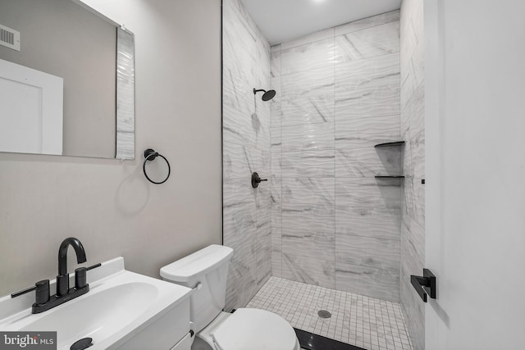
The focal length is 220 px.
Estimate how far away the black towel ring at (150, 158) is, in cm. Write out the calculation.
Endpoints: (152, 149), (152, 183)
Real span ~ 17.1 cm
Span in pixels = 183 - 149 = 34 px
Depth = focal length * real span / span in pixels = 220 * 17.1 / 34 = 110.6 cm
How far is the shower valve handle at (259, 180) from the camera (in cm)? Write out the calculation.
Endpoints: (250, 180), (267, 180)
Real span ~ 16.5 cm
Span in pixels = 267 - 250 = 17 px
Depth = focal length * real span / span in pixels = 220 * 16.5 / 17 = 213.5 cm
